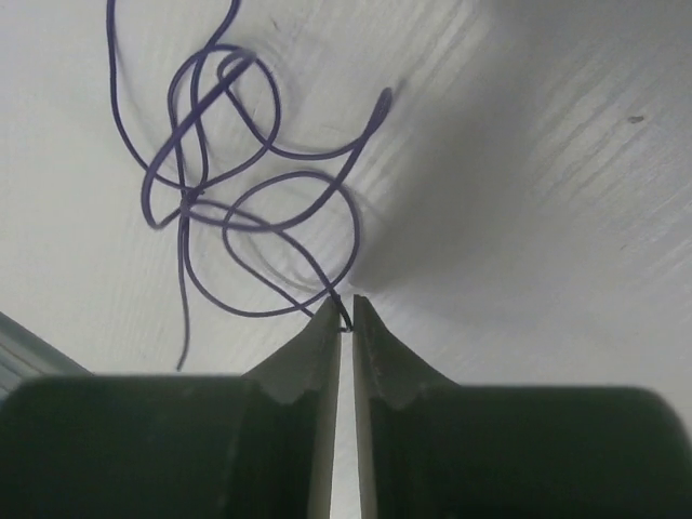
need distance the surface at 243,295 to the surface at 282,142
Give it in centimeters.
My estimate is 6.9 centimetres.
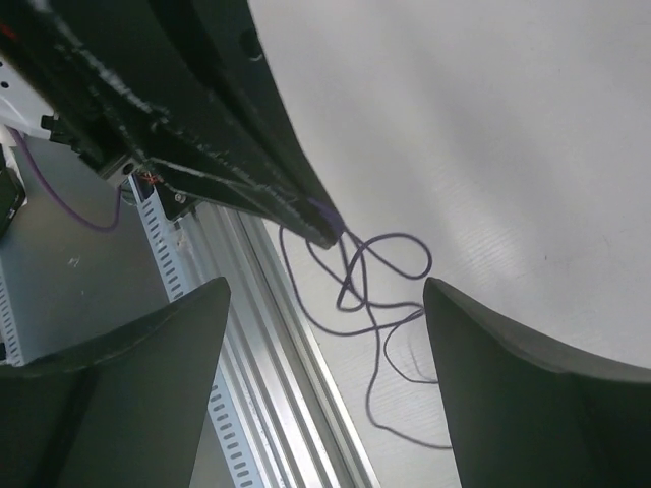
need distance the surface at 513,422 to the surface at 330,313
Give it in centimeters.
My estimate is 32.5 centimetres.
